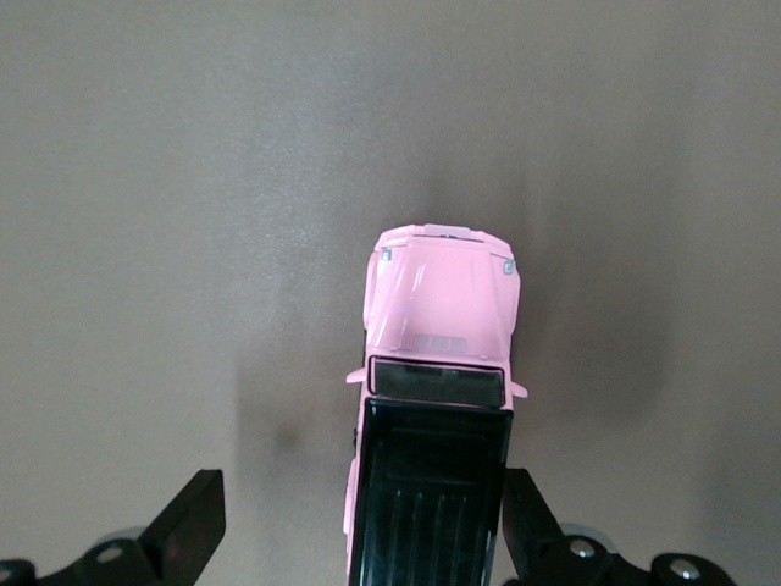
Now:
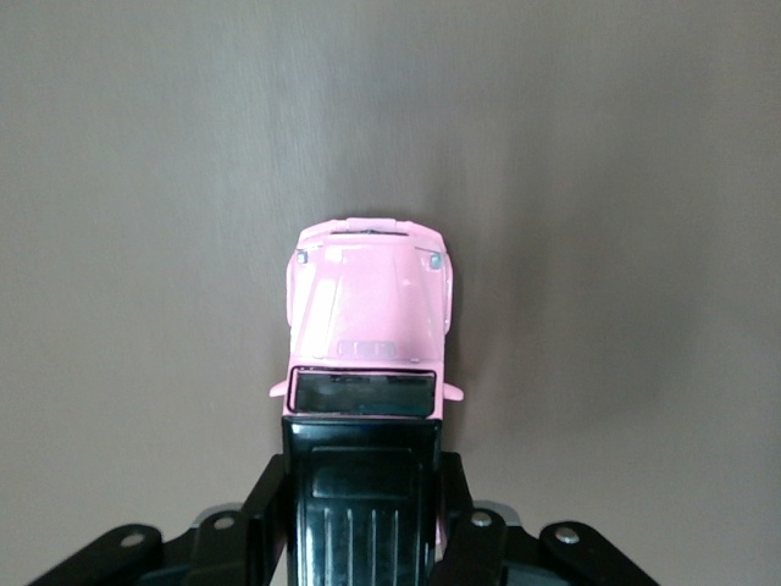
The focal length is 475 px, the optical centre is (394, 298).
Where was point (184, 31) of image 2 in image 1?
[236, 400]
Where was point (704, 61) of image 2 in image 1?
[660, 446]
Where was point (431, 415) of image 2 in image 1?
moved
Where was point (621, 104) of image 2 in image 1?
[594, 474]
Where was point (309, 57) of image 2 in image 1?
[338, 427]
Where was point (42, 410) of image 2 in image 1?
out of view
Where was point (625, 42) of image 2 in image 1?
[597, 429]
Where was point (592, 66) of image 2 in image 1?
[571, 445]
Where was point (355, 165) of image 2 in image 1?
hidden
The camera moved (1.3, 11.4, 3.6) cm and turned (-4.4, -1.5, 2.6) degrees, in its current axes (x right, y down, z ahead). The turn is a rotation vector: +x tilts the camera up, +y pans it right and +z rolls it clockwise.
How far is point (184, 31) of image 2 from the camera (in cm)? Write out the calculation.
Match in image 1: (236, 400)
Lens distortion: small
Without the rotation = (236, 400) rotated by (4.4, 1.5, -2.6) degrees = (256, 368)
Parallax in y = 368 − 31 = 337 px
Pixels from centre = 368 − 298 = 70 px
Depth = (focal length × move down − pixels from centre × move ahead) ÷ parallax = (475 × 11.4 − 70 × 3.6) ÷ 337 = (5415 − 252) ÷ 337 = 5163 ÷ 337 = 15.3 cm
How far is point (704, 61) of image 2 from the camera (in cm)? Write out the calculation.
Match in image 1: (660, 446)
Lens distortion: small
Without the rotation = (660, 446) rotated by (4.4, 1.5, -2.6) degrees = (677, 396)
Parallax in y = 396 − 61 = 335 px
Pixels from centre = 396 − 298 = 98 px
Depth = (focal length × move down − pixels from centre × move ahead) ÷ parallax = (475 × 11.4 − 98 × 3.6) ÷ 335 = (5415 − 352.8) ÷ 335 = 5062.2 ÷ 335 = 15.1 cm
